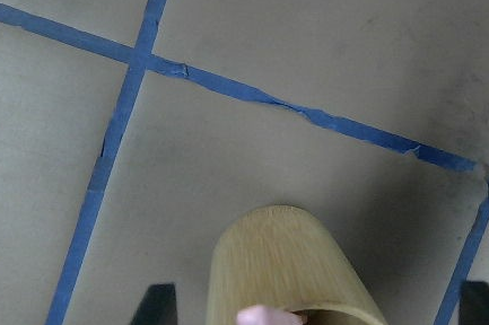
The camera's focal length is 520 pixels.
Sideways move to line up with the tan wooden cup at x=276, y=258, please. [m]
Left 0.013 m.
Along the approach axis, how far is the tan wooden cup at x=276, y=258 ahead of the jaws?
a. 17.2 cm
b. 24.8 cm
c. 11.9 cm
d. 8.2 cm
d
